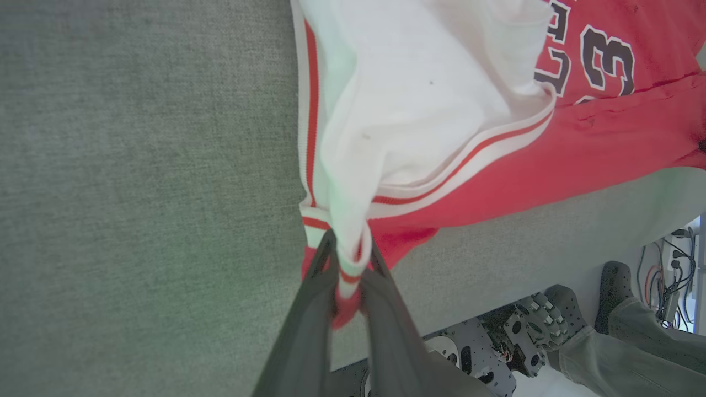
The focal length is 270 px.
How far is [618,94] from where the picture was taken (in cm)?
20.3

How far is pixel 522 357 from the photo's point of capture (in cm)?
57.0

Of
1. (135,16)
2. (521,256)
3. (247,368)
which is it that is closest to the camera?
(135,16)

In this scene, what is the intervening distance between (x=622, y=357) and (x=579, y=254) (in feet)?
2.973

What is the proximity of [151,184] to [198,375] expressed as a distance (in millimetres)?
96

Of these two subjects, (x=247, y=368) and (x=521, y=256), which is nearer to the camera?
(x=247, y=368)

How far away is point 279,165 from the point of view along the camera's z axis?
0.425 ft

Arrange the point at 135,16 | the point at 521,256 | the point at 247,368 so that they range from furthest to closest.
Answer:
the point at 521,256, the point at 247,368, the point at 135,16

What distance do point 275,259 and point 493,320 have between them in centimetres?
59.3

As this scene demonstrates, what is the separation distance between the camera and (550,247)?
0.725ft

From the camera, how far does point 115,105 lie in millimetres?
107

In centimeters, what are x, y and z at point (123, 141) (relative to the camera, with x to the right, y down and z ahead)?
(-9.3, -2.0, 10.9)

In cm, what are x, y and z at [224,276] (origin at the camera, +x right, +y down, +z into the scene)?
(-6.0, 4.1, 12.9)

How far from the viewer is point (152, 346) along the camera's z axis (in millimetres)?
123

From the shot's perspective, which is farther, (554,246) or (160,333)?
(554,246)

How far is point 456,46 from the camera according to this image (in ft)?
0.439

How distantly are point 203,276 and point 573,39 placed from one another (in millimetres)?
265

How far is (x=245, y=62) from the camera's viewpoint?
12.0cm

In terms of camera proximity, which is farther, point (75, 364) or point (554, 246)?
point (554, 246)

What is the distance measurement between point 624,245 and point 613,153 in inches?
5.15

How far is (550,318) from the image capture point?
55.8 centimetres

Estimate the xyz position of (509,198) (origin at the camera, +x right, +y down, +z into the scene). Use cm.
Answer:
(10.3, 0.5, 17.6)

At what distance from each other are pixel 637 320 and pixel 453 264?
1.455 meters
